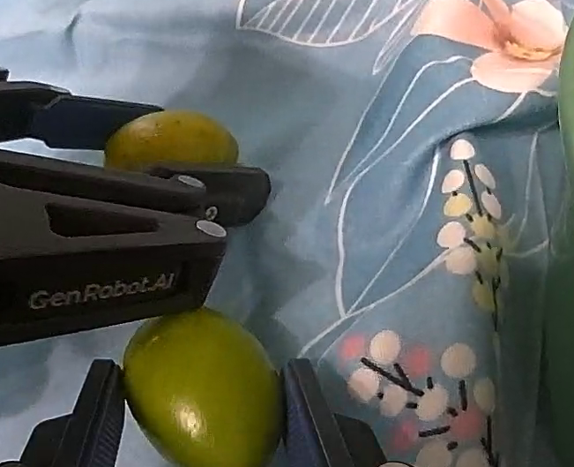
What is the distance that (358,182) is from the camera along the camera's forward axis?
178 mm

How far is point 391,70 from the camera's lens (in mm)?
189

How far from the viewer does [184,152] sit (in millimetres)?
170

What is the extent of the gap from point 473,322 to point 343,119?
0.354ft

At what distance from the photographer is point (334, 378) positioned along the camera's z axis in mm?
127

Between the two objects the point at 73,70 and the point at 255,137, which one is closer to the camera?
the point at 255,137

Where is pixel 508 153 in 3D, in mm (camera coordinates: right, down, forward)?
(65, -23, 148)

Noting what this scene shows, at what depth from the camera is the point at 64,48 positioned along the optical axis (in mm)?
239

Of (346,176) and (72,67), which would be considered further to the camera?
(72,67)

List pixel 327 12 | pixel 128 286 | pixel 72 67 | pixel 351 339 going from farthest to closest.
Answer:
pixel 72 67, pixel 327 12, pixel 351 339, pixel 128 286

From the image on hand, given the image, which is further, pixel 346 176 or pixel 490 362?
pixel 346 176

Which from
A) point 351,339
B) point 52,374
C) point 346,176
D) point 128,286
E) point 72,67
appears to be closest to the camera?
point 128,286

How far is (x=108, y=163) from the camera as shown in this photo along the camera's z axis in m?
0.175

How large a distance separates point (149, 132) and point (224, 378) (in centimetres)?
9.6

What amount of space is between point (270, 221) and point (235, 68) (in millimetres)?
83

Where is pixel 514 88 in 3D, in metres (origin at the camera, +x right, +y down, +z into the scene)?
(0.070, -0.043, 0.150)

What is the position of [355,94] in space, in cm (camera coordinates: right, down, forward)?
(2.7, -5.2, 20.1)

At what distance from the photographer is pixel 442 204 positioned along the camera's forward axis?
0.139 meters

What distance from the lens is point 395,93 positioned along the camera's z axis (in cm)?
18.0

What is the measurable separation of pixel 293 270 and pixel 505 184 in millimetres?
68

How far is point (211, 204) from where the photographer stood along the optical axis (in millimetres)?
148

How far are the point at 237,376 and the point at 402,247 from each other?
0.063 metres

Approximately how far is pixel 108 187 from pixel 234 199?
51 millimetres
